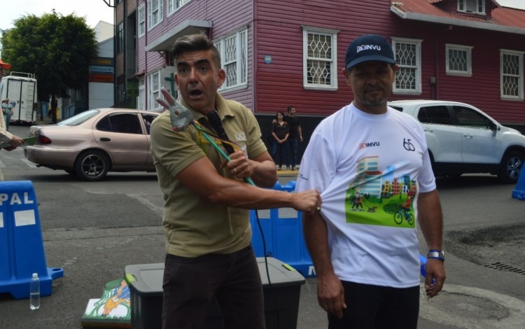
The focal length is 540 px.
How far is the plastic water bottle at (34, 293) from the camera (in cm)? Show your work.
Opposite edges: (35, 272), (34, 310)
Physical size ≈ 31.6 cm
Size in the image = √((35 − 34)² + (310 − 272)²) = 38 px
Depth = focal length × physical size / size in the image = 540 × 31.6 / 38 = 449.1 cm
